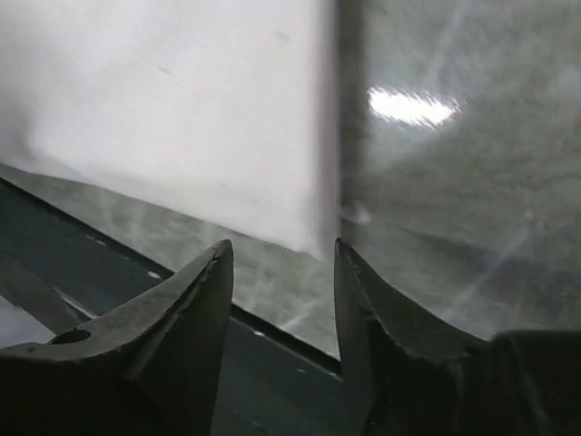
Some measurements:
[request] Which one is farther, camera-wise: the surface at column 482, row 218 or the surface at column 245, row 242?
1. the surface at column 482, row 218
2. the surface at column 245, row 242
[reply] 2
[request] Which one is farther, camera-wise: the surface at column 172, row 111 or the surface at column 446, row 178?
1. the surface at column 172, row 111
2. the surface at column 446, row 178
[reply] 1
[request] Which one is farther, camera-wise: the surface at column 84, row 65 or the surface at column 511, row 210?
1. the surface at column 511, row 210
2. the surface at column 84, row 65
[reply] 2
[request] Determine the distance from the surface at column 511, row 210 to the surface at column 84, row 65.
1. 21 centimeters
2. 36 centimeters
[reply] 1
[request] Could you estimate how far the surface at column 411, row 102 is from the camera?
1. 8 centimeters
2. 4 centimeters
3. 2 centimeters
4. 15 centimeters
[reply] 4
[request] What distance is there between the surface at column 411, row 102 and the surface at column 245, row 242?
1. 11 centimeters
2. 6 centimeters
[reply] 1
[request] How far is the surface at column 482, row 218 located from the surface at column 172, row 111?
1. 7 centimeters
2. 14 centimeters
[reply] 2
